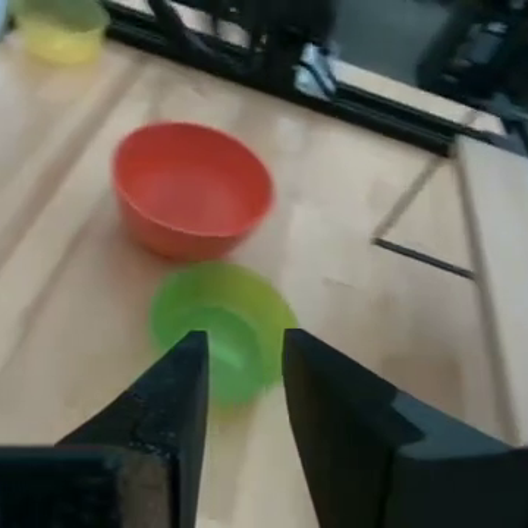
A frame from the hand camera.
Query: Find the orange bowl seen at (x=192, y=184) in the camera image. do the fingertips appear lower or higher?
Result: lower
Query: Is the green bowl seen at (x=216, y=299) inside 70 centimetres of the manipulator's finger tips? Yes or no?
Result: yes
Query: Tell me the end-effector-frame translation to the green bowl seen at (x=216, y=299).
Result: right by 1 centimetre; down by 12 centimetres; forward by 29 centimetres
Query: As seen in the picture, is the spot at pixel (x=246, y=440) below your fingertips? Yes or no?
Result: yes
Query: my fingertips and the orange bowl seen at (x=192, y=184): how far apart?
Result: 40 centimetres
